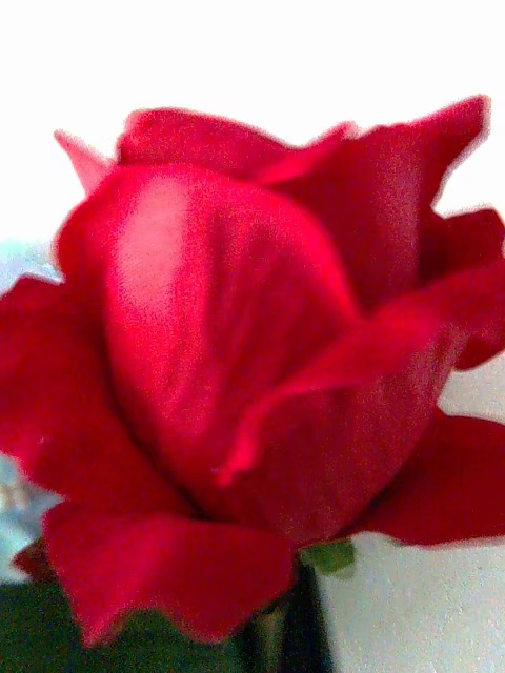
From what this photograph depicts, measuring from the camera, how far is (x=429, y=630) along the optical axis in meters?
0.10

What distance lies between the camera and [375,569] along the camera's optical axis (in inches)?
4.09

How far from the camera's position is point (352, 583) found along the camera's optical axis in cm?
10.5

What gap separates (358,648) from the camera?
0.11 m

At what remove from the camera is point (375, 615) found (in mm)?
105

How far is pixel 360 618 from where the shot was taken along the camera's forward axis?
10.5cm

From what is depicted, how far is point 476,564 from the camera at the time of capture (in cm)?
10.3

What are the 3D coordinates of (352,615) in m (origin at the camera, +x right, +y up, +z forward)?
(0.027, -0.072, 0.106)

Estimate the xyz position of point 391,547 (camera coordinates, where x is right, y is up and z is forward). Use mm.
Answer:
(37, -53, 104)

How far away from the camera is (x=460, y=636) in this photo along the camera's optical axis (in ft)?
0.34

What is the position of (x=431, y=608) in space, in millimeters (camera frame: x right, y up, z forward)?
(47, -68, 103)

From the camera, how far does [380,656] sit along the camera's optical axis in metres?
0.11
